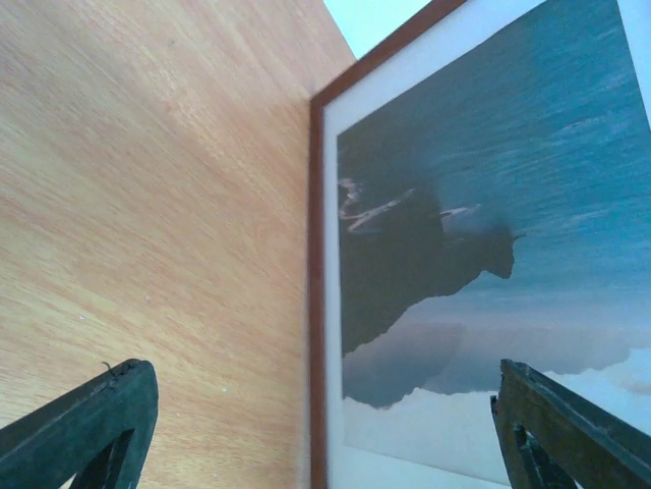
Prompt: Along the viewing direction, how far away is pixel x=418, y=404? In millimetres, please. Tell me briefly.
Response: Relative to the camera, pixel x=418, y=404 sits at a depth of 313 millimetres.

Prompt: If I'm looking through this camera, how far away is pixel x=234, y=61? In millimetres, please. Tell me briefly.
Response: Pixel x=234, y=61 appears at a camera distance of 373 millimetres.

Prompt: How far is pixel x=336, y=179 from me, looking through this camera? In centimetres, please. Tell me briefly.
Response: Pixel x=336, y=179 has a depth from the camera of 42.3 centimetres.

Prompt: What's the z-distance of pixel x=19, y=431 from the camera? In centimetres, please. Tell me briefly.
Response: Seen from the camera, pixel x=19, y=431 lies at a depth of 6.2 centimetres.

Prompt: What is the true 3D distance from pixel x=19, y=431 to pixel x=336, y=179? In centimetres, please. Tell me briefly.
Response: The actual distance between pixel x=19, y=431 and pixel x=336, y=179 is close to 37.9 centimetres.

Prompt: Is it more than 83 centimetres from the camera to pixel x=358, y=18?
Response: no

